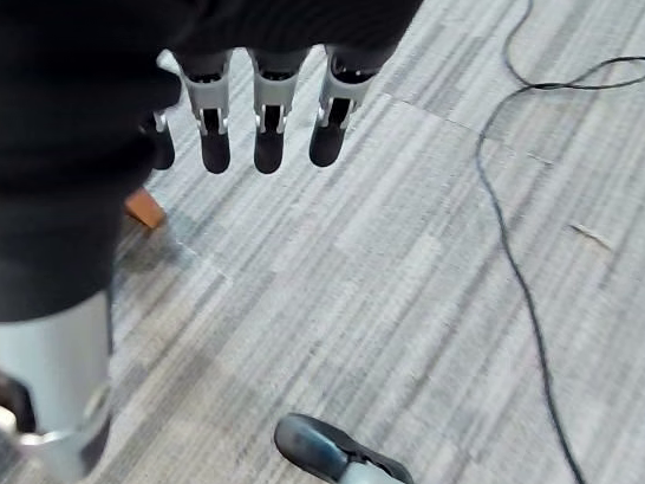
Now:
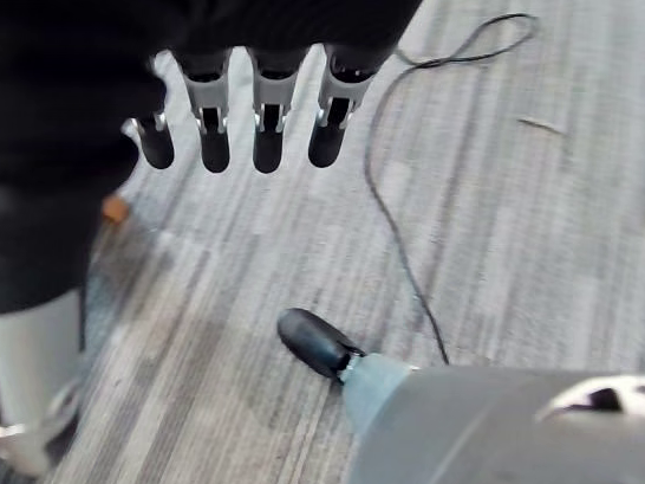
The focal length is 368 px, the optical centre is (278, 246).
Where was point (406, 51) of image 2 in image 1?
on the gripper
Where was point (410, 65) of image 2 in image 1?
on the gripper
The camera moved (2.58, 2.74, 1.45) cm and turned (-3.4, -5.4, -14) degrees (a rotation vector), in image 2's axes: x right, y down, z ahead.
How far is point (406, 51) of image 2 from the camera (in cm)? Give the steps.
In image 1: it moves with the camera, so can't triangulate
Estimated depth ~ 6.6 cm
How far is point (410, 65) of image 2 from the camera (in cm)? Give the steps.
In image 1: it moves with the camera, so can't triangulate
Estimated depth ~ 6.8 cm
